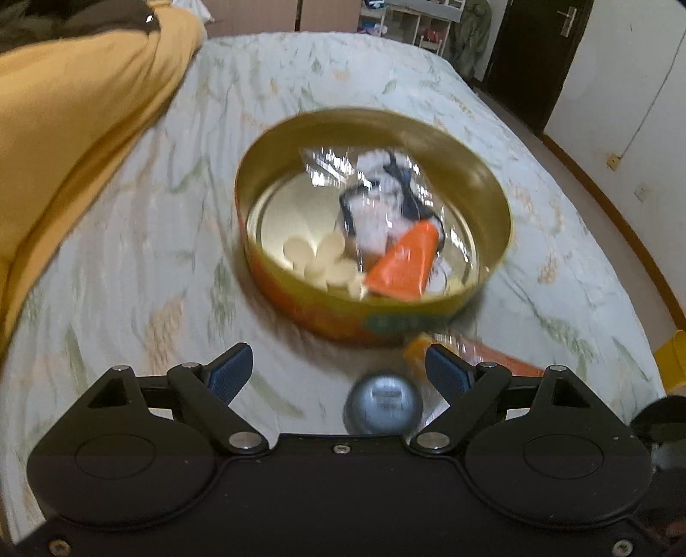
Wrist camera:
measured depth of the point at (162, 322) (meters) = 0.266
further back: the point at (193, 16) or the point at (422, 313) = point at (193, 16)
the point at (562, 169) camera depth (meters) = 1.824
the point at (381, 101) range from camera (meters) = 0.579
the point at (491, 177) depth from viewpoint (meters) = 0.339
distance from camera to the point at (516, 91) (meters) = 2.146
